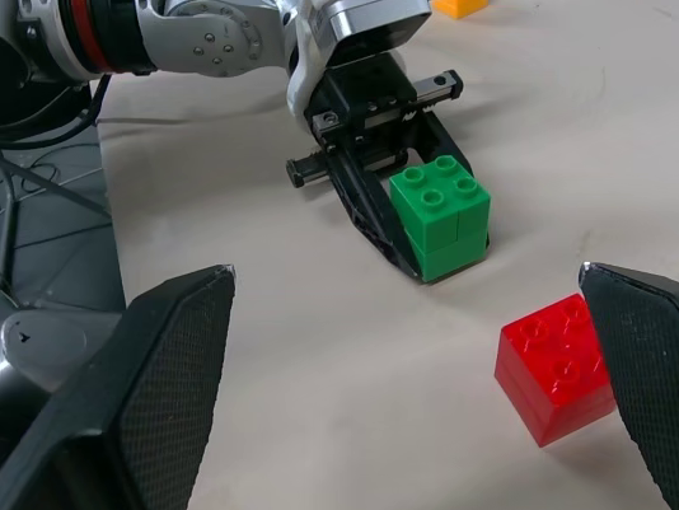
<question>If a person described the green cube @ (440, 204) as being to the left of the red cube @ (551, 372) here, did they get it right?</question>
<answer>yes</answer>
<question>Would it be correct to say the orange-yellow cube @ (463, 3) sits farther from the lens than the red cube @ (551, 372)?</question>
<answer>yes</answer>
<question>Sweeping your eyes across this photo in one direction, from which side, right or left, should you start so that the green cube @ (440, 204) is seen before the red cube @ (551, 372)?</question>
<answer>left</answer>
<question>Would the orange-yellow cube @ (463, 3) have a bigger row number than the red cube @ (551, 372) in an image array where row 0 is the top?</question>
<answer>no</answer>
